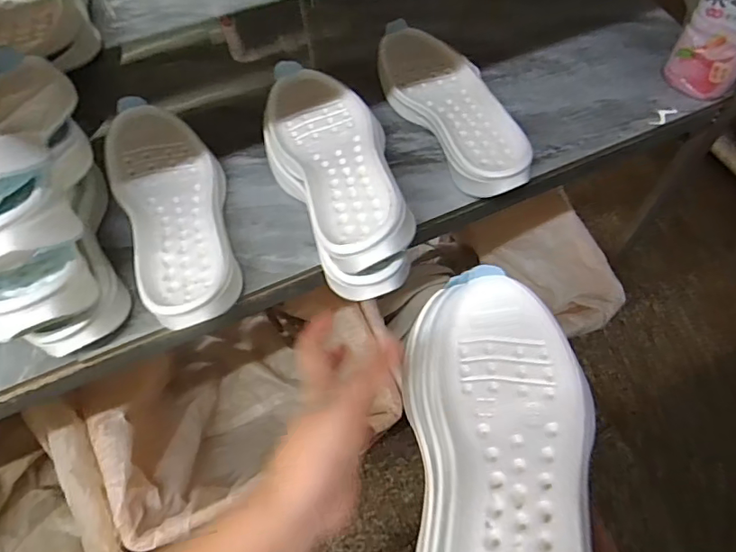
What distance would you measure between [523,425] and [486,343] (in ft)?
0.216

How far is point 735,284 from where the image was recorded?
1528 mm

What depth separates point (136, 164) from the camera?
56.2 centimetres

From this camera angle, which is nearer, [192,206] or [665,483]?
[192,206]

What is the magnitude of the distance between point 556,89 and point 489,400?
0.436 metres

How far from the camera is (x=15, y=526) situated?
1.122 metres

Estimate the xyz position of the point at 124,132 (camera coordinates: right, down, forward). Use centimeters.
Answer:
(-25.3, -15.2, 56.3)

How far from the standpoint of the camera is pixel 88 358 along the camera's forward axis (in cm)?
49.6

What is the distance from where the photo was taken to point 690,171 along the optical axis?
1.518 m

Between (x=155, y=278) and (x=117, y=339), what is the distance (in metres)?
0.070

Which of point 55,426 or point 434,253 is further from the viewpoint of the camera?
point 434,253

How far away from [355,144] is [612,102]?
0.338 metres

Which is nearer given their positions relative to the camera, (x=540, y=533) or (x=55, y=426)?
(x=540, y=533)

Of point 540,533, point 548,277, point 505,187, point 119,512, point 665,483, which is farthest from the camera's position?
point 665,483

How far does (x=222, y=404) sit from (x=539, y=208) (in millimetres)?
839

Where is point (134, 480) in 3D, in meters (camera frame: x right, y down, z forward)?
(-0.372, 0.329, 0.884)

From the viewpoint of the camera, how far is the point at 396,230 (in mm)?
416

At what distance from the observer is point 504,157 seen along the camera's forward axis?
51.7cm

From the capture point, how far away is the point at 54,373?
0.496 metres

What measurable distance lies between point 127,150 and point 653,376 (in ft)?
4.577

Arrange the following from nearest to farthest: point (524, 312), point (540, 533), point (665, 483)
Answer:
1. point (540, 533)
2. point (524, 312)
3. point (665, 483)

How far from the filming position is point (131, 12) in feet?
2.345

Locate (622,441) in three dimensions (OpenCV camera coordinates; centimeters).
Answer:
(66.6, 43.0, 130.3)
